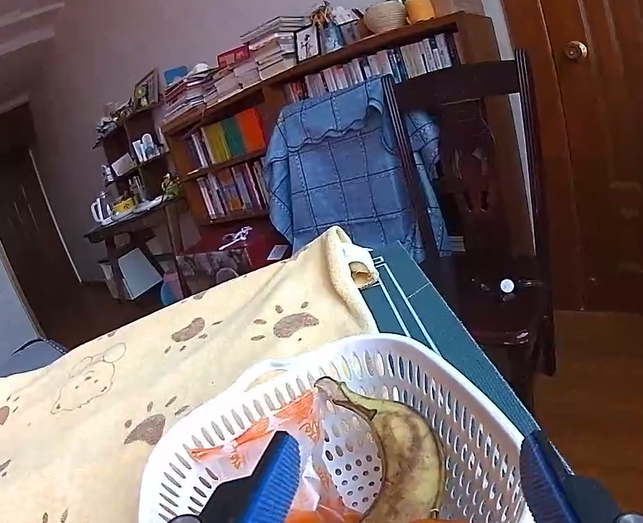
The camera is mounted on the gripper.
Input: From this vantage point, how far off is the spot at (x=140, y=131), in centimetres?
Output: ~259.3 centimetres
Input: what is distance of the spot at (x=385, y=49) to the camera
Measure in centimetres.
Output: ~132.7 centimetres
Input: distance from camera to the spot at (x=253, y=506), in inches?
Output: ~3.2 inches
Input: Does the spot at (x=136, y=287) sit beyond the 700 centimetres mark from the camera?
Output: no
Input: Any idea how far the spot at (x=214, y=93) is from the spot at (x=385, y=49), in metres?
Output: ~0.836 metres
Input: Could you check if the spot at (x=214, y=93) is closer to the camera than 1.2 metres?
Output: no
